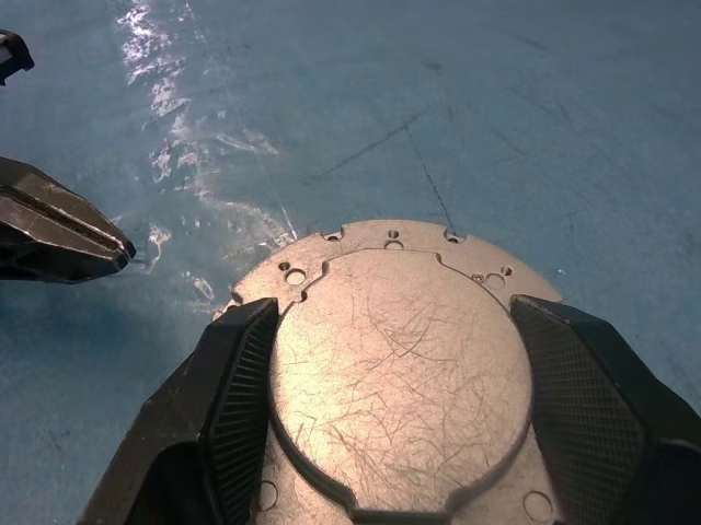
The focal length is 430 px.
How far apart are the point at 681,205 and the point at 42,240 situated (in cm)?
22.9

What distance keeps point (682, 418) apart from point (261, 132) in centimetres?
19.5

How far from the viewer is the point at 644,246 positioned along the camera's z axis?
0.545 feet

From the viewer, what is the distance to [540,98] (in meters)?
0.220

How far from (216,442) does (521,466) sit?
5.6cm

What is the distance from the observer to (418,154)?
0.652 ft

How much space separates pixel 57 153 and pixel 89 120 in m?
0.025

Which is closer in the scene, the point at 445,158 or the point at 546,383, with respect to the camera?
the point at 546,383

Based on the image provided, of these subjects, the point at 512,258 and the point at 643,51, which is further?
the point at 643,51

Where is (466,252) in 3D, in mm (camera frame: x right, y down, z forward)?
(32, -3, 117)

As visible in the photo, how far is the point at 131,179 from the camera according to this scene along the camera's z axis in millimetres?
193

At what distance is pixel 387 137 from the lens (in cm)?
20.6

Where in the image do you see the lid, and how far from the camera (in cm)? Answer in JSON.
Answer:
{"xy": [400, 377], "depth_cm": 8.7}

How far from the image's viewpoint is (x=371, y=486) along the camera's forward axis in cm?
7.5

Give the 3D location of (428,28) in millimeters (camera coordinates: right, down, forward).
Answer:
(49, -142, 259)

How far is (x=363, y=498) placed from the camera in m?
0.074

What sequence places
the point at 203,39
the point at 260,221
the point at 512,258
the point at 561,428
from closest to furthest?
the point at 561,428
the point at 512,258
the point at 260,221
the point at 203,39

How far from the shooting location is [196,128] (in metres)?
0.213
